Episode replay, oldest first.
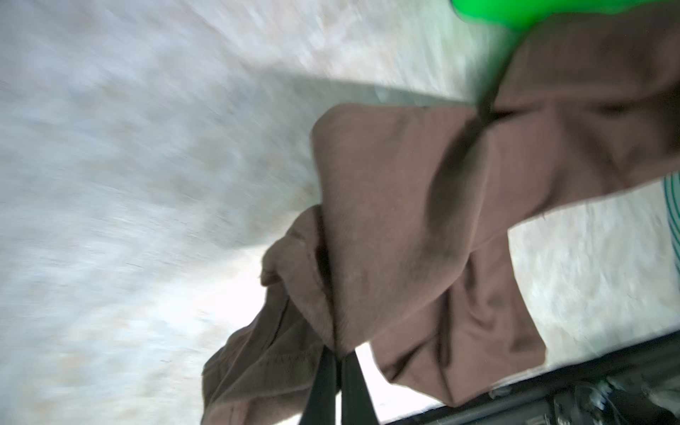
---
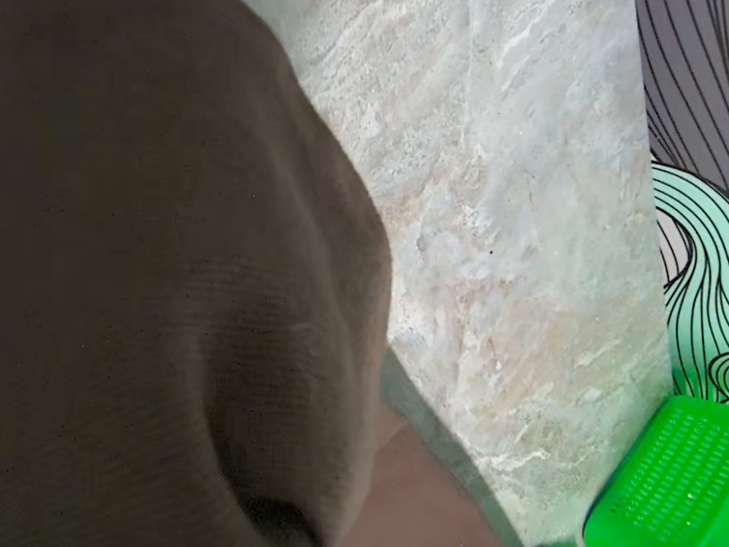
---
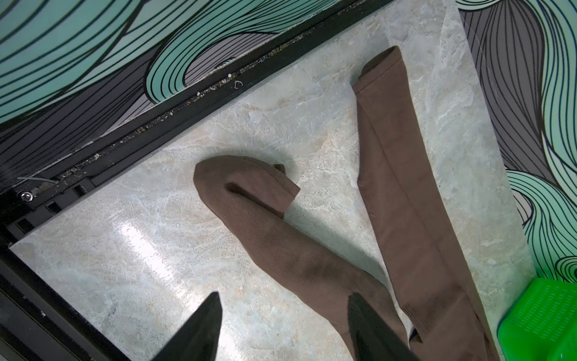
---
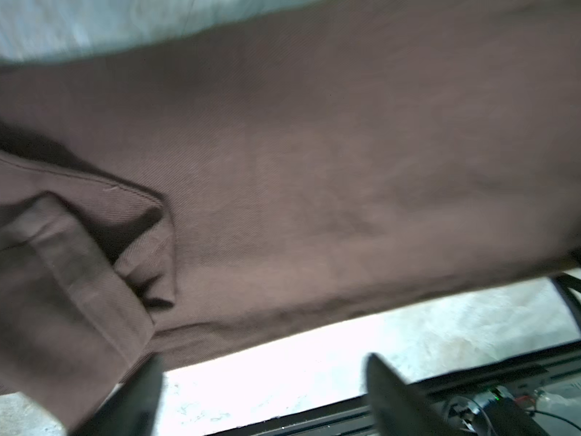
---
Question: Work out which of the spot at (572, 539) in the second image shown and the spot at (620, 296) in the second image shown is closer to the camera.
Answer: The spot at (620, 296) in the second image shown.

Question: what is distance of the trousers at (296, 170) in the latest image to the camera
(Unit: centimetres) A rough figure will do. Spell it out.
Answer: Nineteen centimetres.

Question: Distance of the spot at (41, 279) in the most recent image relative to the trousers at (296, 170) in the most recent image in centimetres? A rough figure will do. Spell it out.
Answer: Eighteen centimetres.

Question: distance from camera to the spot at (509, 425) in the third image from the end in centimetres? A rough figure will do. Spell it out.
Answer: Forty-seven centimetres.

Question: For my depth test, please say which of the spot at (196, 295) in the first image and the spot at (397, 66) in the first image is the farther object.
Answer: The spot at (397, 66) in the first image.

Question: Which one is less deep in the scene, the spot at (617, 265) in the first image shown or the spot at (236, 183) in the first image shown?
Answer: The spot at (236, 183) in the first image shown.

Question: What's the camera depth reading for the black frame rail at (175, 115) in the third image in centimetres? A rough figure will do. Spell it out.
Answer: Twenty-eight centimetres.

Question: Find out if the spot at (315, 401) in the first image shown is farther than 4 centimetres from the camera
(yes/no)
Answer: Yes.

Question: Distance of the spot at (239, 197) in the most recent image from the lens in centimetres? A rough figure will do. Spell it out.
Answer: Eighteen centimetres.

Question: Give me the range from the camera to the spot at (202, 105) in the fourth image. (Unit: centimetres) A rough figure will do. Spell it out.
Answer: Sixteen centimetres.

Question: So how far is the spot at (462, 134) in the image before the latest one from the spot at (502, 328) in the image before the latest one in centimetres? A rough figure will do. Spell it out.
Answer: Forty-four centimetres.

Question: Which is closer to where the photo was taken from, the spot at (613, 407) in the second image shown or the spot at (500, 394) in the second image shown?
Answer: The spot at (500, 394) in the second image shown.

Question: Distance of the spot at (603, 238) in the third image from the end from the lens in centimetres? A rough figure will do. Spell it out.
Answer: Forty-nine centimetres.

